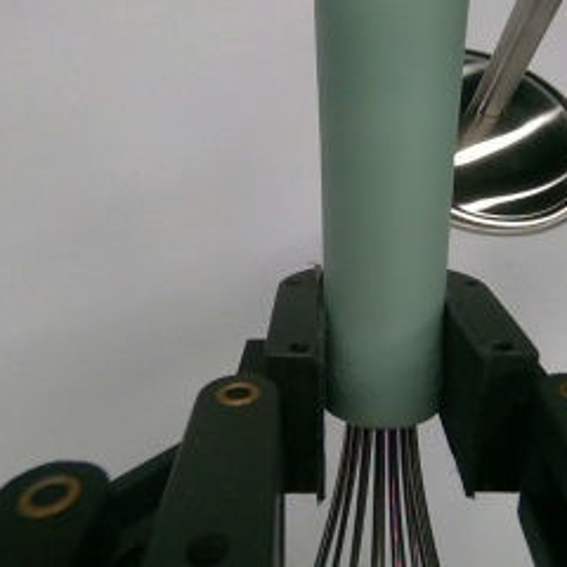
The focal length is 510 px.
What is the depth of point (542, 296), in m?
0.253
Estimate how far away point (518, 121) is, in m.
0.299
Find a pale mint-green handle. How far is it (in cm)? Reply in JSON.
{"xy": [388, 41], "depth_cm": 7.2}
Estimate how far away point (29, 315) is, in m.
0.217
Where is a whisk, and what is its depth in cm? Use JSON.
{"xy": [381, 457], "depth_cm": 9.5}
